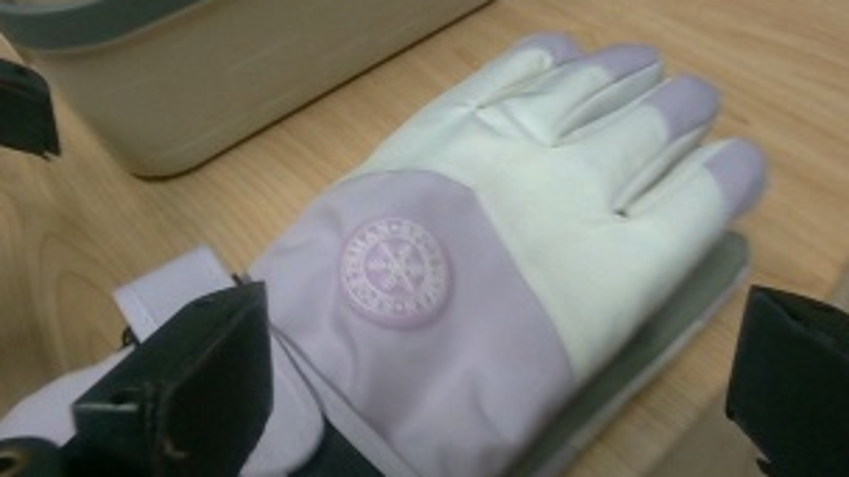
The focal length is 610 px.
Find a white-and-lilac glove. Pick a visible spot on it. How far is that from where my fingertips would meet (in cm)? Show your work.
Where the fingertips would meet: pixel (488, 327), depth ≈ 11.2 cm
White-and-lilac glove: pixel (476, 266), depth ≈ 15.6 cm
Ahead = object depth − fingertip depth = 15.6 − 11.2 = 4.4 cm
Right of the fingertips ≈ 0.0 cm
Down from the fingertips ≈ -1.3 cm
Straight-line distance = √(ahead² + right² + down²) = √(4.4² + 0.0² + (-1.3)²) = 4.6 cm
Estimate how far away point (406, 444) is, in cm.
13.4
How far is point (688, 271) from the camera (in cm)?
16.6
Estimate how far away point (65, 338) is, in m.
0.24
